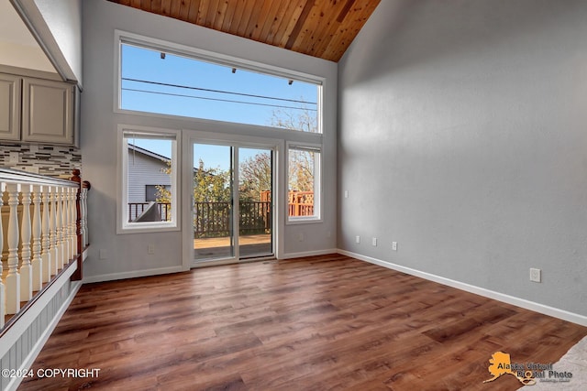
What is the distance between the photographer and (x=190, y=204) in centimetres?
416

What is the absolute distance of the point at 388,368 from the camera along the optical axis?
184 centimetres

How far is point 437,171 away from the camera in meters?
3.63

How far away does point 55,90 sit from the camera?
3.12 metres

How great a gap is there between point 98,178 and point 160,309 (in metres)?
1.96

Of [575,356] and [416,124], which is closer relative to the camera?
[575,356]

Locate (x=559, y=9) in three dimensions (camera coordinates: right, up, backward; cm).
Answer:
(241, 169, -262)

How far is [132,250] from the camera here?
3.82 metres

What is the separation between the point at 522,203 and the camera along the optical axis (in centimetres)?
286

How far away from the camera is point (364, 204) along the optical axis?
475 centimetres

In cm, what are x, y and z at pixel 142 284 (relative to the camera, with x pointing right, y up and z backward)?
(-184, -109, -353)

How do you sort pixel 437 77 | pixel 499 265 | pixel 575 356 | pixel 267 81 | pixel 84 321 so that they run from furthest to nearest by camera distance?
pixel 267 81 → pixel 437 77 → pixel 499 265 → pixel 84 321 → pixel 575 356

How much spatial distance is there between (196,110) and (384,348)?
385cm

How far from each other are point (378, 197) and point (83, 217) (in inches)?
155

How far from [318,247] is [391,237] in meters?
1.42

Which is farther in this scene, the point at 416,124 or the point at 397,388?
the point at 416,124

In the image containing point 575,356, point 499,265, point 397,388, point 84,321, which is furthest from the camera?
point 499,265

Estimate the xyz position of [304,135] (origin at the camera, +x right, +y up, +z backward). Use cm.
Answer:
(20, 105, -509)

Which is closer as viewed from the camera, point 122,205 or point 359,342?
point 359,342

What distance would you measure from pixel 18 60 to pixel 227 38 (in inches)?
99.7

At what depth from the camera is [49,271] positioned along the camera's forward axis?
210 cm

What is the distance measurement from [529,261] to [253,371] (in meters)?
2.79

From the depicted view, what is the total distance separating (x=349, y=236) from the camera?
16.7ft
